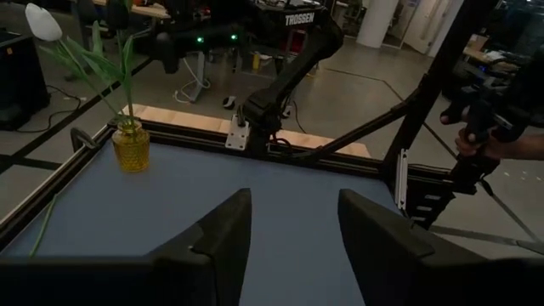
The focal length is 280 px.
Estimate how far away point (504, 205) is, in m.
2.253
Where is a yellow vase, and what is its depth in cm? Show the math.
Position in the image: (131, 136)
Edge pixels: (130, 124), (130, 172)
Span in the image = 172 − 124 = 48 px
Physical span ≈ 10.4 cm
Distance = focal length × physical span / span in the image = 280 × 10.4 / 48 = 60.7 cm
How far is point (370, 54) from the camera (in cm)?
542.7
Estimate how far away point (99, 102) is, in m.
2.434
